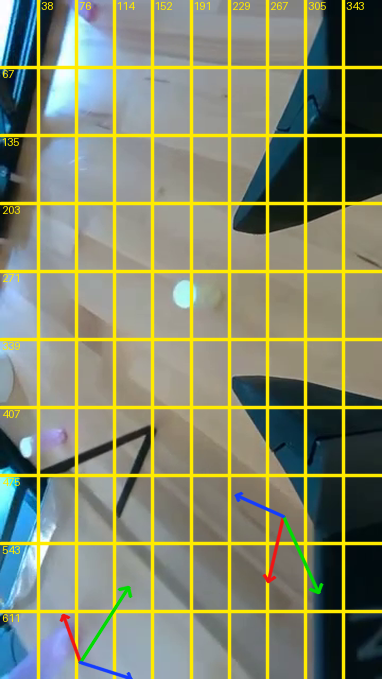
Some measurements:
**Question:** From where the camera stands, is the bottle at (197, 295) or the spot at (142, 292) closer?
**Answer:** The bottle at (197, 295) is nearer the lens.

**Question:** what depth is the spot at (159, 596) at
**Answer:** Roughly 252 millimeters from the viewpoint.

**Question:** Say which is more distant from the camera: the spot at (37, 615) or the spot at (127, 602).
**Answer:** It would be the spot at (37, 615).

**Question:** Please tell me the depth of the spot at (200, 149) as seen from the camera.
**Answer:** Maybe 388 millimeters.

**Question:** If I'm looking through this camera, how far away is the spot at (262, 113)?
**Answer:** Somewhere near 349 millimeters.

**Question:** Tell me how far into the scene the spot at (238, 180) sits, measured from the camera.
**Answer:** Around 366 millimeters.

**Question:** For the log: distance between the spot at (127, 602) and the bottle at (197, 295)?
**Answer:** Roughly 265 millimeters.

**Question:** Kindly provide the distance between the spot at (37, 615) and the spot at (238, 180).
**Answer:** Straight line: 483 millimeters.

